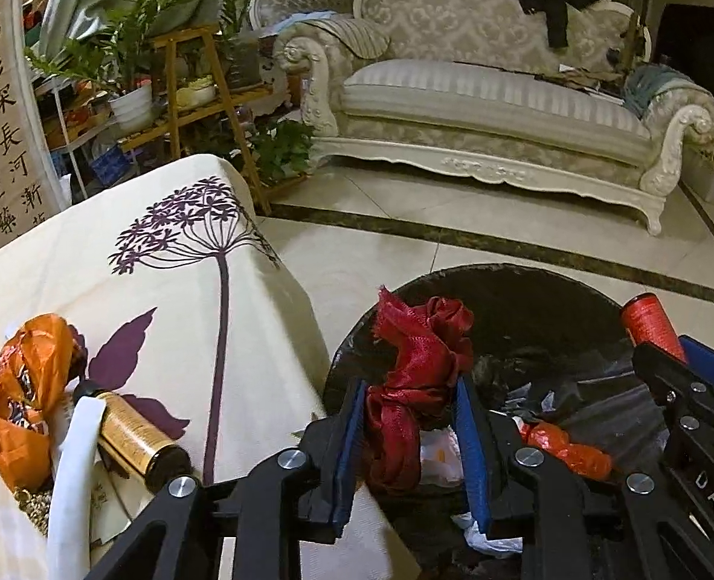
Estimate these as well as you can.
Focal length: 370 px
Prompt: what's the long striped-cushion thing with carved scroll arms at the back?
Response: It's an ornate sofa.

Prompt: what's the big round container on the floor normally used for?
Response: It's used for collecting rubbish.

Prompt: Tell me if the gold can at (134, 435) is nearer to the camera than 10 inches. (yes/no)
Response: Yes

Prompt: how far is it the gold can at (134, 435) to the sofa at (497, 103)
Response: 55.6 inches

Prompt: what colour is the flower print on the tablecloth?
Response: The flower print is dark purple.

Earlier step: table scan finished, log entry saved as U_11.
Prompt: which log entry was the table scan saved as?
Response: Saved as U_11.

Prompt: I want to know how far the crumpled red ribbon at (418, 374) is from the camera.
Response: 4.3 inches

Prompt: Please report the distance between the lens and the floral cloth at (176, 278).
Response: 8.3 inches

